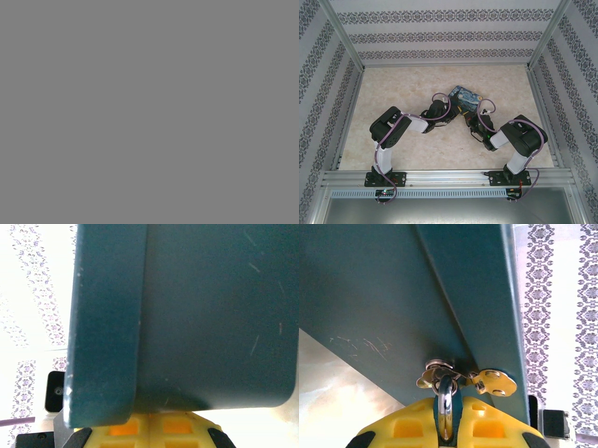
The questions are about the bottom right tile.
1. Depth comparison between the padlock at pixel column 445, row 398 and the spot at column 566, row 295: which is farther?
spot at column 566, row 295
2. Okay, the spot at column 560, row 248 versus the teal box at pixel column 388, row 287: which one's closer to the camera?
teal box at pixel column 388, row 287
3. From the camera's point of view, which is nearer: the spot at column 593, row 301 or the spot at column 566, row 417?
spot at column 566, row 417
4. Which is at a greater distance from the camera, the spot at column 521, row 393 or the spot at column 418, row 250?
spot at column 521, row 393
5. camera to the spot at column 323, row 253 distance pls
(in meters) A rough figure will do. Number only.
0.05
